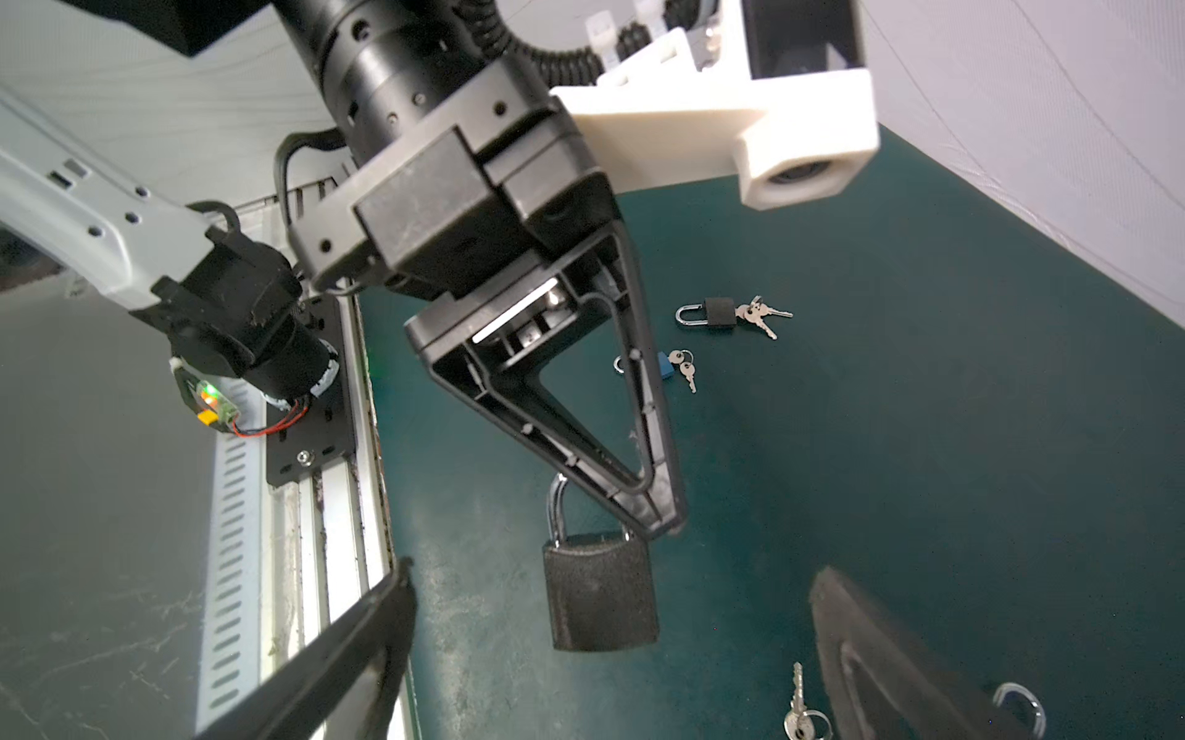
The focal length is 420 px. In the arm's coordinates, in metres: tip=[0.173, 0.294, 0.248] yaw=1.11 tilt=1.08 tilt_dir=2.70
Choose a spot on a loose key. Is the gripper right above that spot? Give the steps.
Loose key: at (797, 698)
Going straight down, the gripper lands at: (614, 609)
Offset right in the picture ~ 0.108 m
Offset up in the picture ~ -0.028 m
Picture right, in the arm's axes = (cos(yaw), sin(yaw)) = (cos(1.11), sin(1.11)) = (0.445, 0.896)
Picture up, in the arm's axes = (-sin(yaw), cos(yaw)) = (-0.896, 0.445)
Move = offset right * picture right + offset up * picture up = 0.108 * (0.445, 0.896) + (-0.028) * (-0.896, 0.445) = (0.073, 0.084) m
Goal = tip + move = (0.173, 0.294) + (0.073, 0.084) = (0.246, 0.378) m
Distance to move = sqrt(0.073**2 + 0.084**2) = 0.111 m
Lined up (within 0.02 m)? 0.111 >= 0.02, so no
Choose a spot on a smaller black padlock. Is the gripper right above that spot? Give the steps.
Smaller black padlock: at (717, 312)
Going straight down, the gripper lands at: (614, 609)
Offset right in the picture ~ 0.100 m
Offset up in the picture ~ 0.260 m
Picture right, in the arm's axes = (cos(yaw), sin(yaw)) = (cos(1.11), sin(1.11)) = (0.445, 0.896)
Picture up, in the arm's axes = (-sin(yaw), cos(yaw)) = (-0.896, 0.445)
Move = offset right * picture right + offset up * picture up = 0.100 * (0.445, 0.896) + 0.260 * (-0.896, 0.445) = (-0.188, 0.205) m
Goal = tip + move = (0.173, 0.294) + (-0.188, 0.205) = (-0.015, 0.499) m
Distance to move = sqrt((-0.188)**2 + 0.205**2) = 0.278 m
Lined up (within 0.02 m)? 0.278 >= 0.02, so no
